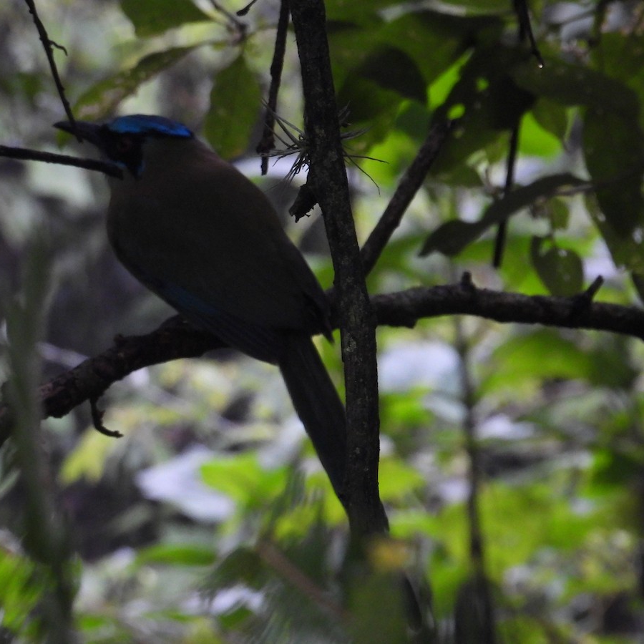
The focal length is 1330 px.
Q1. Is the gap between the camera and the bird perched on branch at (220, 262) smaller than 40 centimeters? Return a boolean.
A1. False

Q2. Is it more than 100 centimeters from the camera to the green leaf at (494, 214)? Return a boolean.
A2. False

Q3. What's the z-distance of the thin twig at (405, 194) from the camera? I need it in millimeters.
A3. 578 millimeters

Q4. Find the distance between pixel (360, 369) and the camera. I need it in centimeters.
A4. 40.3 centimeters

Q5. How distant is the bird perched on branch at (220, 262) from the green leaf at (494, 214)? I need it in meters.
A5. 0.227 meters

